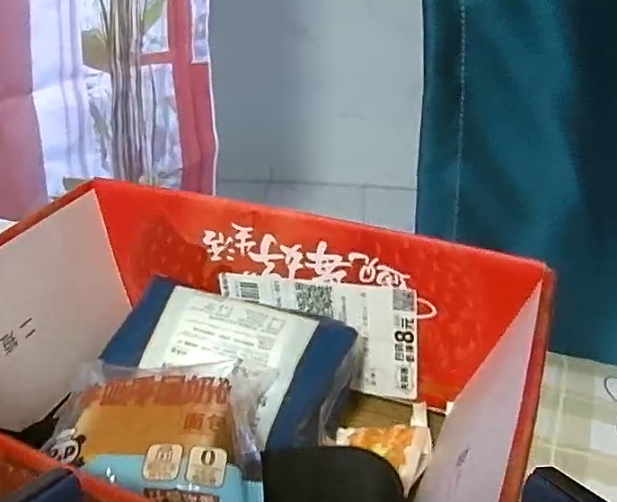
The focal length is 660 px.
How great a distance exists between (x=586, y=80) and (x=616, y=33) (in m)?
0.042

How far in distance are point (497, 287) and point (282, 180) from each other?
6.090 feet

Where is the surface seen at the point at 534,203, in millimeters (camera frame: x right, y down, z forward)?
(171, -38, 489)

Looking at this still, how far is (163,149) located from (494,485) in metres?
0.905

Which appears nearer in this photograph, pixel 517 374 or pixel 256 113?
pixel 517 374

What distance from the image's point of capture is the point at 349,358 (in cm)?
37.7

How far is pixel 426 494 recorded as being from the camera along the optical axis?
30.4 cm

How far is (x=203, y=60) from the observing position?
1.088m

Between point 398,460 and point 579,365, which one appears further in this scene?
point 579,365

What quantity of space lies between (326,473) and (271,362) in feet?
0.272

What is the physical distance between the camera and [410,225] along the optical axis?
1909 mm

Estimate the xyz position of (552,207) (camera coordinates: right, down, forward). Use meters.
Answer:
(0.183, -0.035, 0.481)

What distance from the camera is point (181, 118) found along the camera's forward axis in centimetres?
106.9

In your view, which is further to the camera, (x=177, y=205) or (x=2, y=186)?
(x=2, y=186)

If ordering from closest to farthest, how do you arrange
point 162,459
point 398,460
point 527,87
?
1. point 162,459
2. point 398,460
3. point 527,87

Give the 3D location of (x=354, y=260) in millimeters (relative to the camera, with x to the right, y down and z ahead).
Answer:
(26, 6, 384)

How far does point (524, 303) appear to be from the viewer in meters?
0.352

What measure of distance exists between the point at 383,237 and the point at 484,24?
18.9 centimetres

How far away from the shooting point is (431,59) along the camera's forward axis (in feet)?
1.526

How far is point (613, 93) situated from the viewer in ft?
1.364

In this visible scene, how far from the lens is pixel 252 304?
38.8 cm

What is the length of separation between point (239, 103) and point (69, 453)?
190.2cm

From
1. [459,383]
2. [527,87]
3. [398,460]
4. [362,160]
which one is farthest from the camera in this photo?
[362,160]
